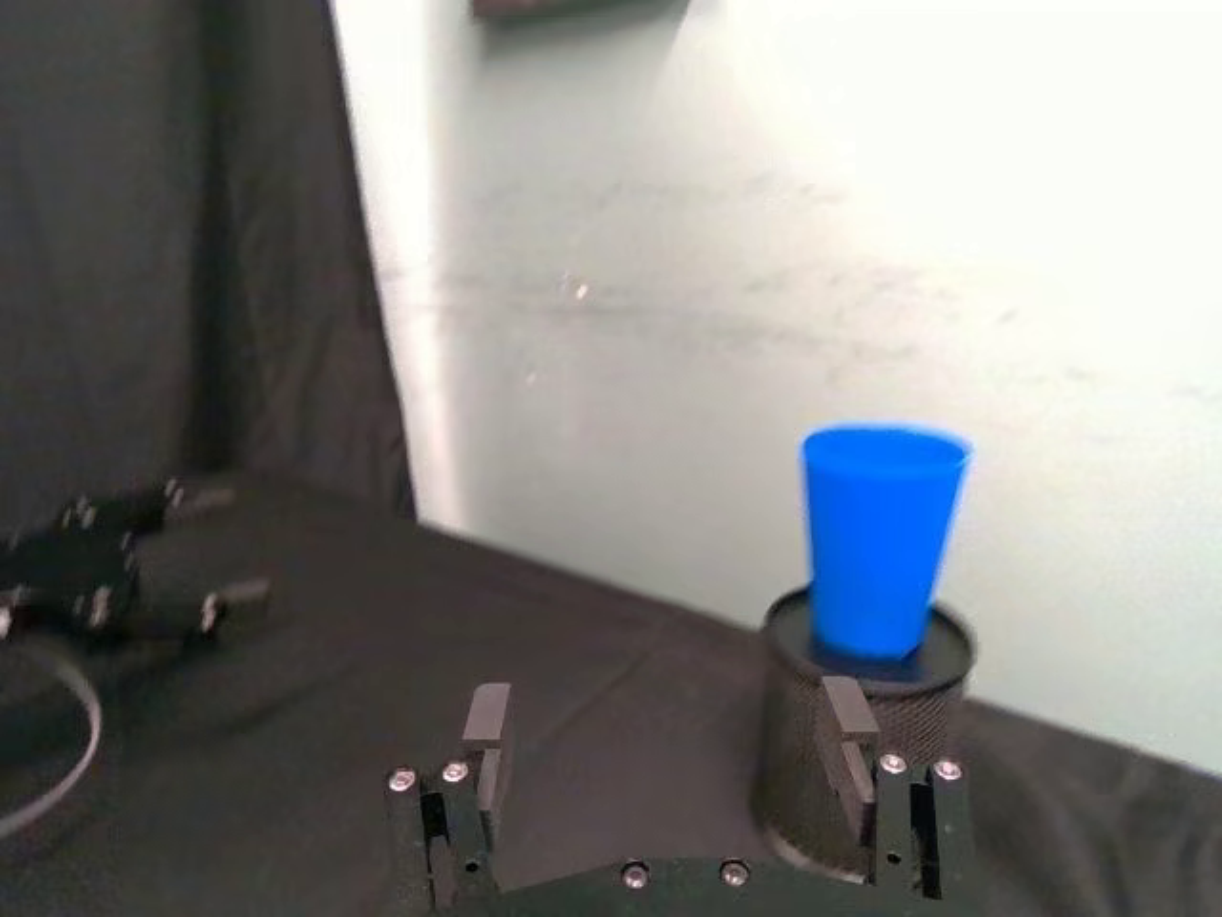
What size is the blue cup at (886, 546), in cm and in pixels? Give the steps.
True size ~ 9.6 cm
Edges: (886, 426), (886, 658)
Size in pixels = 658 - 426 = 232 px
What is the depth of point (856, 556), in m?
0.285
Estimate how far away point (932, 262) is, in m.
0.651
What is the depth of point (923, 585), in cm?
28.8
